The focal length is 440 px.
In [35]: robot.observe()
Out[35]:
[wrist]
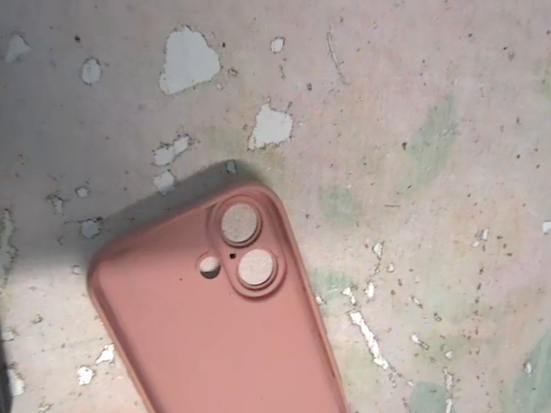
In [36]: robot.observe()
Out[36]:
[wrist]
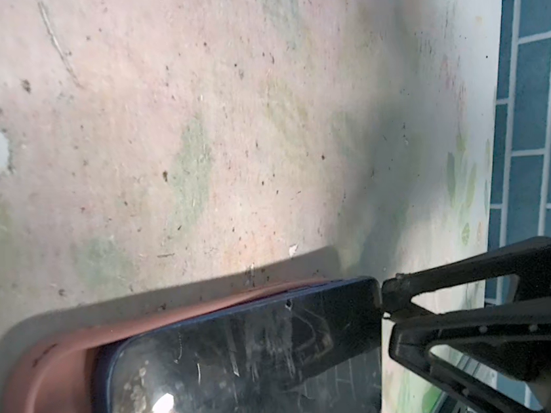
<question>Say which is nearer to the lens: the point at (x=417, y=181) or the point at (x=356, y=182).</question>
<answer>the point at (x=356, y=182)</answer>
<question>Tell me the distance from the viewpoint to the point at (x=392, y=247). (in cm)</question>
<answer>29.5 cm</answer>
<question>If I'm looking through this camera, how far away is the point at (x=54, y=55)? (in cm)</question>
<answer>9.7 cm</answer>
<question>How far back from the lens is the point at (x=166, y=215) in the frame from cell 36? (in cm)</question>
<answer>12.5 cm</answer>
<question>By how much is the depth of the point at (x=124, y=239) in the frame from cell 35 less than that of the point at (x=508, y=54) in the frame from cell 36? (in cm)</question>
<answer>48.6 cm</answer>
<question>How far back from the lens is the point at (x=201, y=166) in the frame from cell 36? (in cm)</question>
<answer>13.8 cm</answer>
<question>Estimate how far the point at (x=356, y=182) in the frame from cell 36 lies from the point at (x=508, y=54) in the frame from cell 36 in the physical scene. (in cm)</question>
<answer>48.7 cm</answer>
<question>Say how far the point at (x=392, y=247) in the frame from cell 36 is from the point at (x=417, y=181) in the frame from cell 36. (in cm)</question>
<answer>6.3 cm</answer>
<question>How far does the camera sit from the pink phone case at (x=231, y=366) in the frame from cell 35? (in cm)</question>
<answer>17.1 cm</answer>
